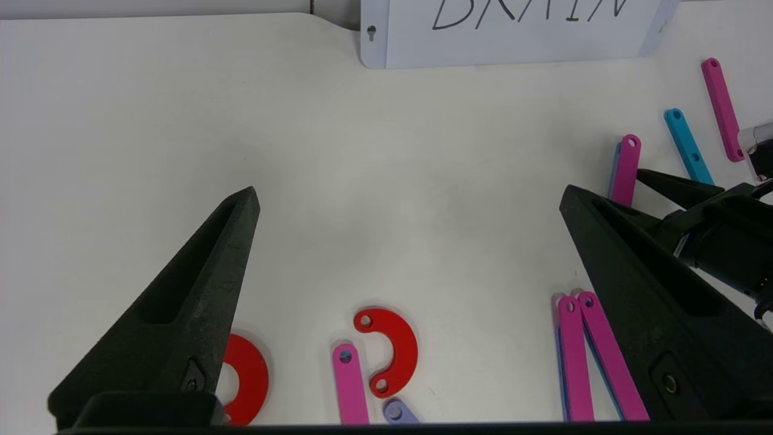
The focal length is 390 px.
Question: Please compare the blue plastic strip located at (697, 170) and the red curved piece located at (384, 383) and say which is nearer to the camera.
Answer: The red curved piece.

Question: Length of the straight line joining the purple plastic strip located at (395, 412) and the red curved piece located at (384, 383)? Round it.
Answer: ~2 cm.

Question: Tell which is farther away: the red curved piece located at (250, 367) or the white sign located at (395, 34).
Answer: The white sign.

